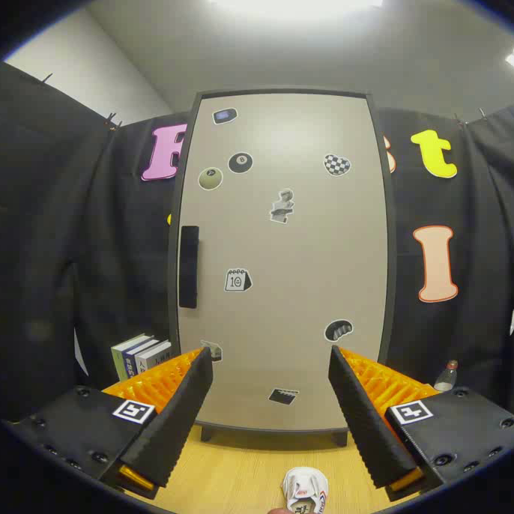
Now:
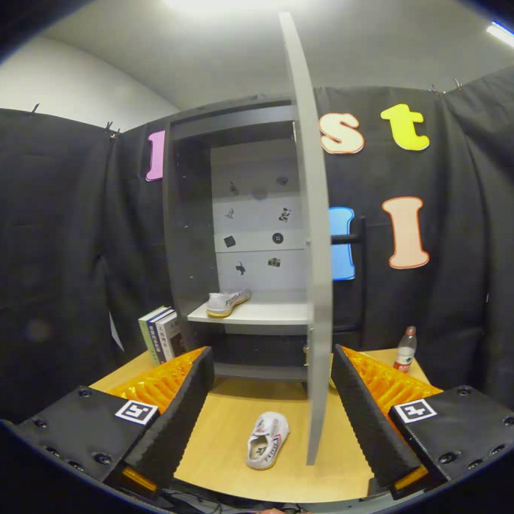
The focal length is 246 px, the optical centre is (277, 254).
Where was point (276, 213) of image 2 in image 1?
hidden
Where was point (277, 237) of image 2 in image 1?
hidden
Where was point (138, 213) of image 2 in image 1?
[126, 220]
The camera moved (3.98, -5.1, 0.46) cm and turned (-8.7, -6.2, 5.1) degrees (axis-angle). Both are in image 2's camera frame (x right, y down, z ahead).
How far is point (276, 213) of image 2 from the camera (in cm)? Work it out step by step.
In image 1: hidden, so can't triangulate
Estimated depth: about 81.1 cm
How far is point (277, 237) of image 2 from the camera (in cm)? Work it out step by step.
In image 1: hidden, so can't triangulate
Estimated depth: about 81.8 cm
